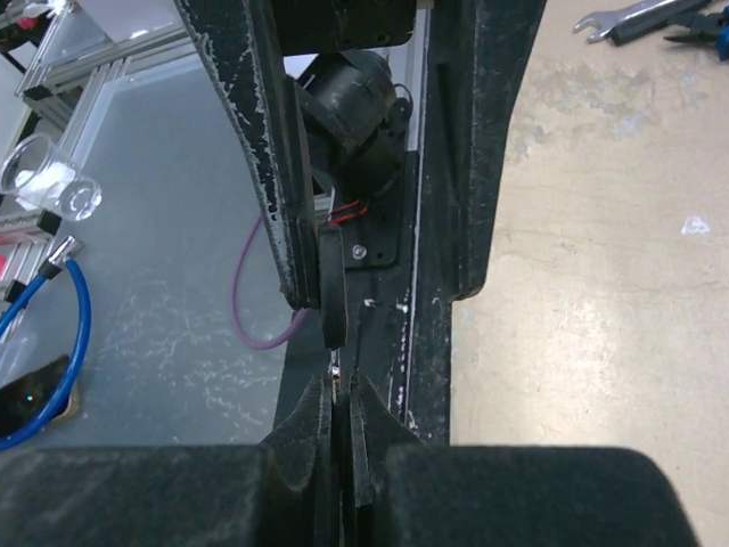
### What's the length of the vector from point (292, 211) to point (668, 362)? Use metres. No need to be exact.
The distance is about 0.33 m.

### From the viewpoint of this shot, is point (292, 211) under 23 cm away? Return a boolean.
True

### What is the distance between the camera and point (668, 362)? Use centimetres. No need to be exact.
Roughly 34 cm.

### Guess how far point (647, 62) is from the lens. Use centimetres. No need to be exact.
Maybe 45 cm.

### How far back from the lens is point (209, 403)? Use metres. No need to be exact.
Around 0.45 m.

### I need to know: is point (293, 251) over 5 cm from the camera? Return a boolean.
True

